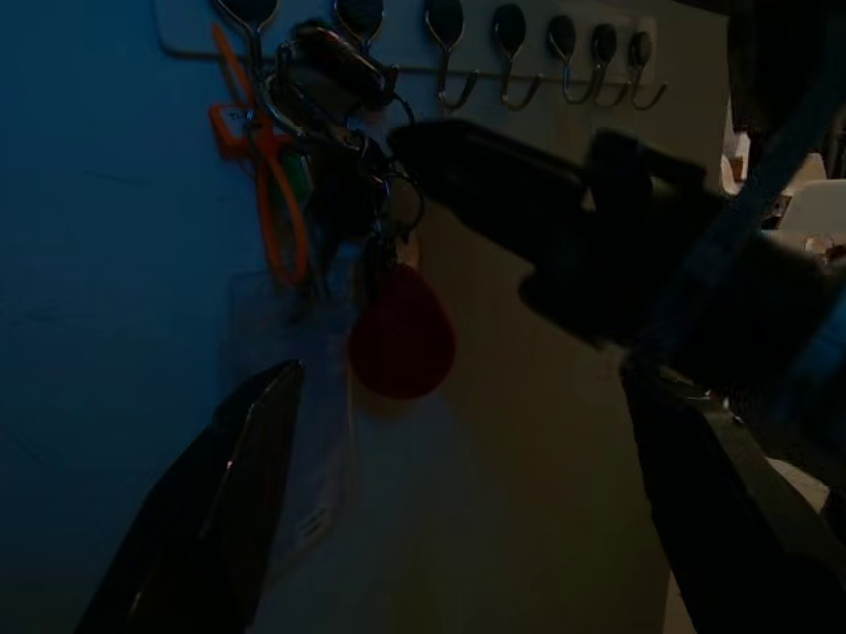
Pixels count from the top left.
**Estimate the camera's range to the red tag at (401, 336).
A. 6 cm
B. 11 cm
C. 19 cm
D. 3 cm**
C.

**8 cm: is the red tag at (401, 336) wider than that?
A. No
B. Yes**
A.

